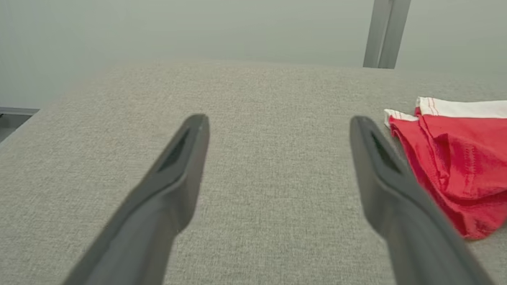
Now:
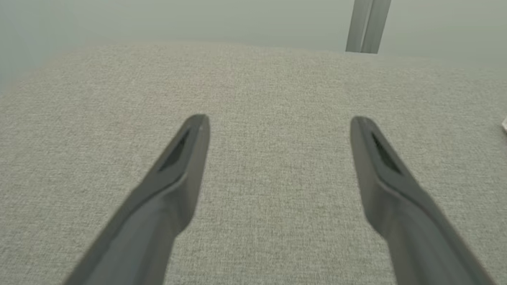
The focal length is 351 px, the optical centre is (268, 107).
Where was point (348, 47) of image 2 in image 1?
[365, 63]
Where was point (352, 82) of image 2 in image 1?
[373, 95]
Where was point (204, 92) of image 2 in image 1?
[236, 106]
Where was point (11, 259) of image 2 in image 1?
[76, 253]
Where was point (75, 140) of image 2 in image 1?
[122, 150]
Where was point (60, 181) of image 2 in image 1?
[113, 186]
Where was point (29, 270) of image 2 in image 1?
hidden
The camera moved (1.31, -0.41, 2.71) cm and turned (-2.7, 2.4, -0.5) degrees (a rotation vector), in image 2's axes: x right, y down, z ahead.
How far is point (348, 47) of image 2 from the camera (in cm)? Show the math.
Same point in image 1: (365, 63)
Lens distortion: small
Without the rotation = (365, 63) rotated by (2.7, -2.4, 0.5) degrees = (350, 47)
Disparity in x = 350 - 348 = 2 px, too small to triangulate
Depth ≈ 80.2 cm
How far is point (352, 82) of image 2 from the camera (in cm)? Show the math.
Same point in image 1: (373, 95)
Lens distortion: small
Without the rotation = (373, 95) rotated by (2.7, -2.4, 0.5) degrees = (358, 79)
Disparity in x = 358 - 352 = 6 px, too small to triangulate
Depth ≈ 39.1 cm
